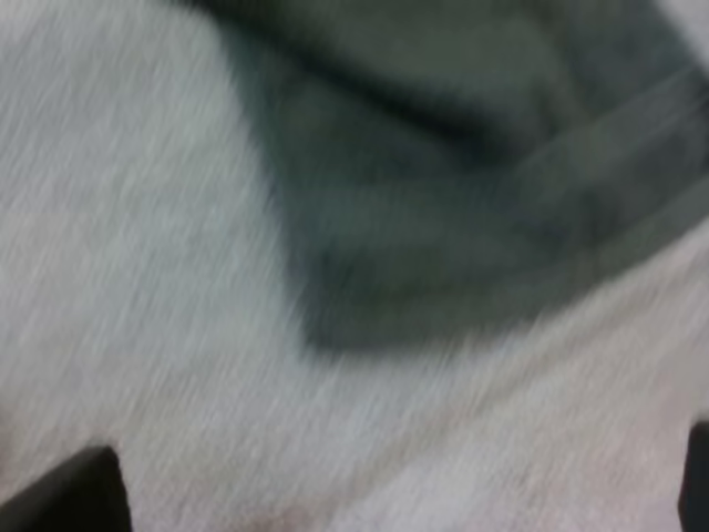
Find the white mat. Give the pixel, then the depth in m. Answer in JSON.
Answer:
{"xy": [134, 278], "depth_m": 0.238}

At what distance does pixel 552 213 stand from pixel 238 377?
0.162 m

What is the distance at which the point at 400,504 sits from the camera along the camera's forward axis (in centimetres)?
24.9

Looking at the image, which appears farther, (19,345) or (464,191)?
(464,191)

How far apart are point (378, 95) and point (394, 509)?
0.562ft

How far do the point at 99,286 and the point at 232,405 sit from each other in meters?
0.061

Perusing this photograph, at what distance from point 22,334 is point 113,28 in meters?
0.123

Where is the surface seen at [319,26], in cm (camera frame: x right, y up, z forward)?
(-2.1, 10.9, 29.5)

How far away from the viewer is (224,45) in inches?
10.90

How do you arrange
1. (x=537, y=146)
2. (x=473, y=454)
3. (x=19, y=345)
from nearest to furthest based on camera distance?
(x=19, y=345)
(x=473, y=454)
(x=537, y=146)

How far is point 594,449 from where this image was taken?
285 mm

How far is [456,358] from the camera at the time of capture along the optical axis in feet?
0.899

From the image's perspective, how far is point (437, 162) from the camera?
297 millimetres

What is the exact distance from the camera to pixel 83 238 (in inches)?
9.28

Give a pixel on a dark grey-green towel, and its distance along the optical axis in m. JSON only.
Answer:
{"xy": [443, 188], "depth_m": 0.294}

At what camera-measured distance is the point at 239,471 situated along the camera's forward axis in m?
0.232

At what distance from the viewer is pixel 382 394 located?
10.17 inches

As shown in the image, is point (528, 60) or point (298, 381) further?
point (528, 60)

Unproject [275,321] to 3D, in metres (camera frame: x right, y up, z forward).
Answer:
(-0.035, -0.017, 0.252)
